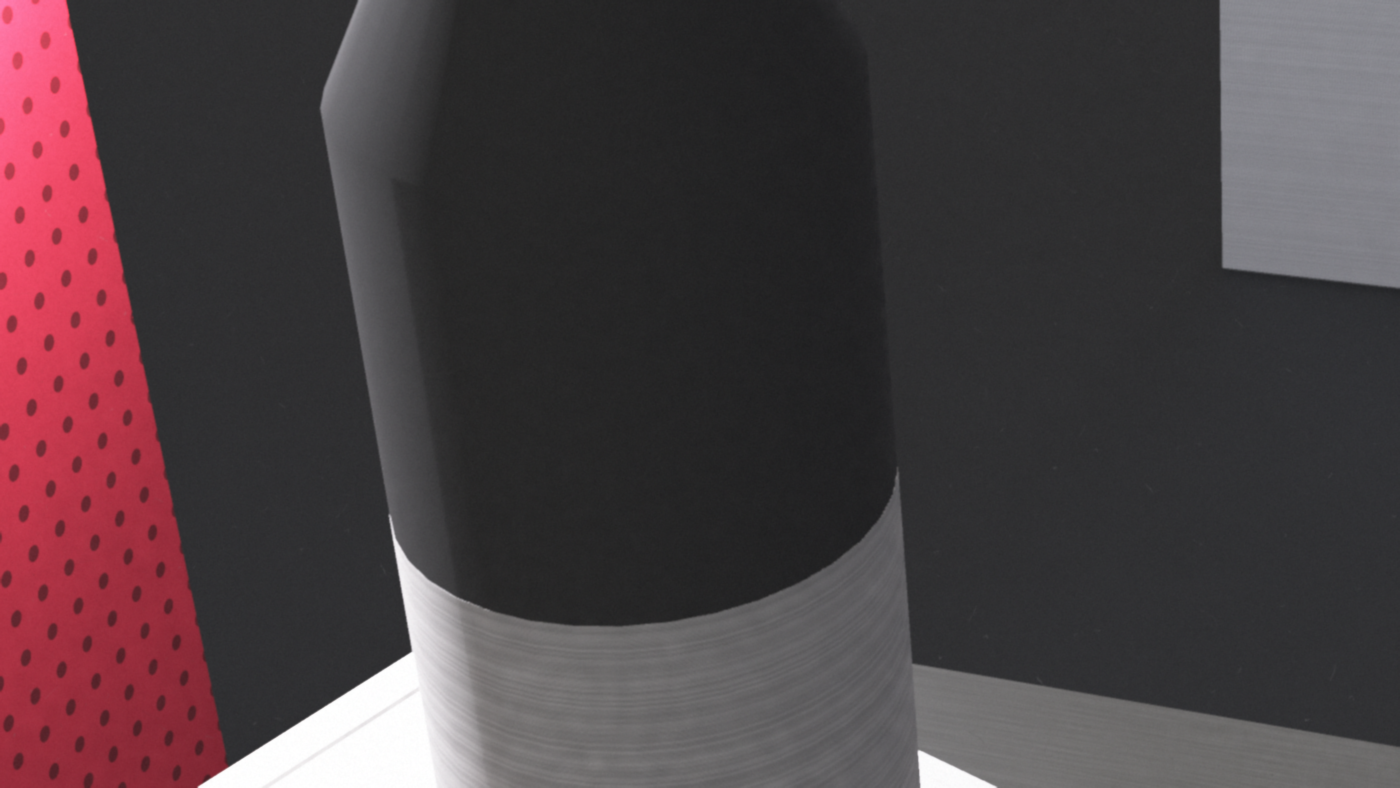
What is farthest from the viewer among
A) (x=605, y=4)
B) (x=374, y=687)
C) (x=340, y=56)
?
(x=374, y=687)

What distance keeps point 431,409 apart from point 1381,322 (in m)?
2.92

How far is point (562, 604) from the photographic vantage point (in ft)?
1.63

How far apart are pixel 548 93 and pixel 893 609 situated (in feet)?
0.40

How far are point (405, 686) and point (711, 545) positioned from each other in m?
0.28

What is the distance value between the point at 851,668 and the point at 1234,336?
2848mm

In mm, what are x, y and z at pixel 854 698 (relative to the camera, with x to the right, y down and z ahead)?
(26, 52, 523)

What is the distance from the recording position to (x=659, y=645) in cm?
49.9

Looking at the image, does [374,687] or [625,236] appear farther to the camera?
[374,687]

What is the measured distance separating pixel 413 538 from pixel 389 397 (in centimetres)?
2.7

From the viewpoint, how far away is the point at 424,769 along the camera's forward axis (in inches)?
28.67

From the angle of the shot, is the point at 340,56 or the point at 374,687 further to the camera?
the point at 374,687

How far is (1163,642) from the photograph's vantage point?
284.3 cm

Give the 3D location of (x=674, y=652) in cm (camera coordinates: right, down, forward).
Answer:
(-0.4, 4.2, 50.0)

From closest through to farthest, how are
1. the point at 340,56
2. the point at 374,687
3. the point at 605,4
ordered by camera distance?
the point at 605,4 < the point at 340,56 < the point at 374,687

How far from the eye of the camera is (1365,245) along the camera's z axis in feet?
11.00

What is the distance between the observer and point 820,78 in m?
0.47

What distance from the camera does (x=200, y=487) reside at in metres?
3.24

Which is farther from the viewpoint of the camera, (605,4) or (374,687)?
(374,687)

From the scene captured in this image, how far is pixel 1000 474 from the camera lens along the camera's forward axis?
122.77 inches

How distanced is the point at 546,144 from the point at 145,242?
3.36 m

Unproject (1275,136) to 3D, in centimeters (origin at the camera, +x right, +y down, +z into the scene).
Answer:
(62.0, -27.7, 333.2)

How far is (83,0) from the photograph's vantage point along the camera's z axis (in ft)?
14.60
